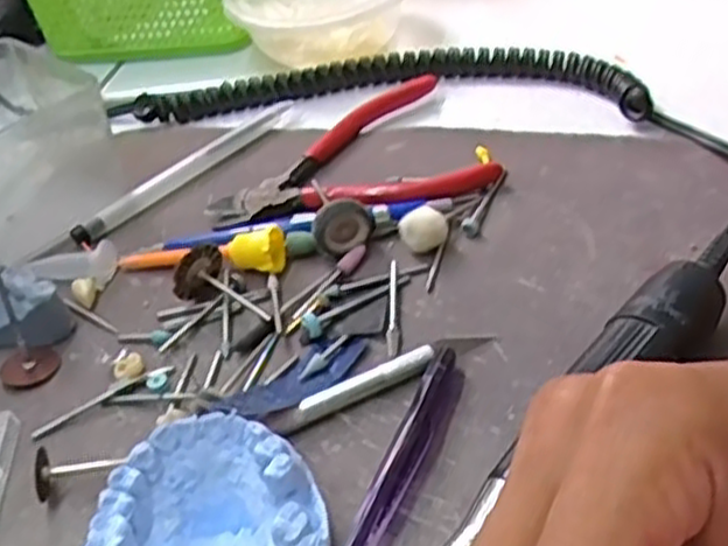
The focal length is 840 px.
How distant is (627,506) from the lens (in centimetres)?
13.2

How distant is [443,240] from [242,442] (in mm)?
123

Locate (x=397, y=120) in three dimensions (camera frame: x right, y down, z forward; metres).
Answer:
(0.017, -0.077, 0.422)

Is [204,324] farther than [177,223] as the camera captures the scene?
No

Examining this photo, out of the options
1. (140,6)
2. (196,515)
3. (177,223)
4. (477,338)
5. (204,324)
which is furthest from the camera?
(140,6)

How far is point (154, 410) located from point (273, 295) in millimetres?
62

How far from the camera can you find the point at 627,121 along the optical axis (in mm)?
379

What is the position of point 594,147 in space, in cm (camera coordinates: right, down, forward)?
(10.5, -5.7, 37.7)

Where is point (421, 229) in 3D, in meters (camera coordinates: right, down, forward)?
(0.023, -0.017, 0.334)

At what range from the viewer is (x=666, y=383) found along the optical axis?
0.469 ft

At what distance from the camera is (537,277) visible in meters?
0.320

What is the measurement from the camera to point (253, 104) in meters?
0.449

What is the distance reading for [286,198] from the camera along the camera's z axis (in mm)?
373

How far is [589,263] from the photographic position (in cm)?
32.3

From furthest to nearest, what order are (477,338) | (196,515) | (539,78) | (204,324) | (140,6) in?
(140,6) → (539,78) → (204,324) → (477,338) → (196,515)

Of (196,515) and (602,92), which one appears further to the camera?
(602,92)

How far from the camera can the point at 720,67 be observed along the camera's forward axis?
0.561 metres

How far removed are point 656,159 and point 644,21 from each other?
0.226m

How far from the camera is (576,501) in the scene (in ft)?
0.445

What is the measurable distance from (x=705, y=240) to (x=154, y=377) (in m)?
0.214

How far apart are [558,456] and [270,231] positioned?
0.203m

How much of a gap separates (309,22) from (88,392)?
0.728ft

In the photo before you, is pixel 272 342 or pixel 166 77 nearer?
pixel 272 342
